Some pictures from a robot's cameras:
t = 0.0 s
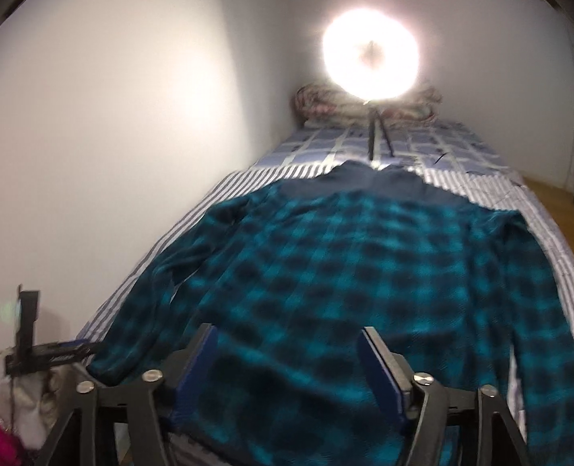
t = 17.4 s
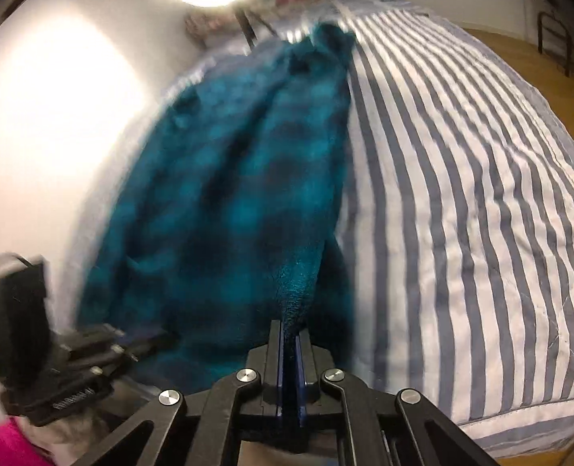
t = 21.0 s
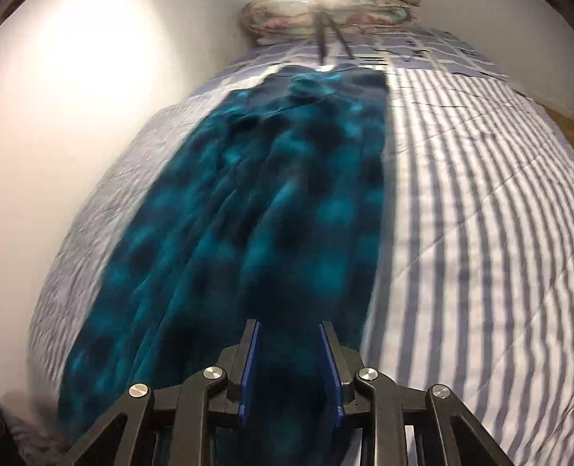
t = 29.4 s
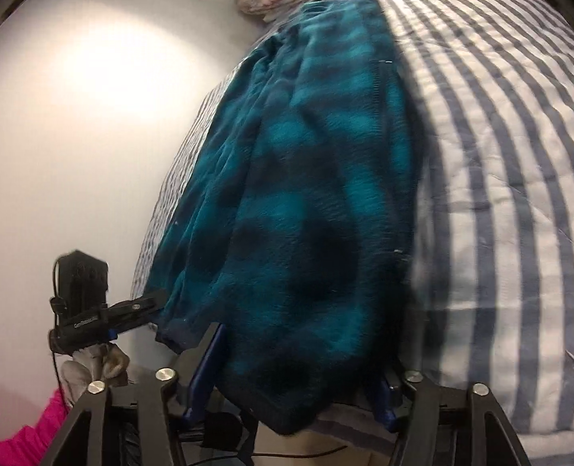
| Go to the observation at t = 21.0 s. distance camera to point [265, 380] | 13.0 cm |
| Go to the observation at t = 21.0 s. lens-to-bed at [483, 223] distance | 17.1 cm |
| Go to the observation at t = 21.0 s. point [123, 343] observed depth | 16.7 cm |
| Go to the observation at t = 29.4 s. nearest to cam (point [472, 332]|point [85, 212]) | Point [472, 332] |
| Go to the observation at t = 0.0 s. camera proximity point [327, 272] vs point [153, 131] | Point [327, 272] |
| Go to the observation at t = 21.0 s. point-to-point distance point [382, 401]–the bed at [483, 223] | 19.6 cm |
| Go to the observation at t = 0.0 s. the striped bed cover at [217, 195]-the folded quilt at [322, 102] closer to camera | The striped bed cover |
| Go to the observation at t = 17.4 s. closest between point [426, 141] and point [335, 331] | Point [335, 331] |
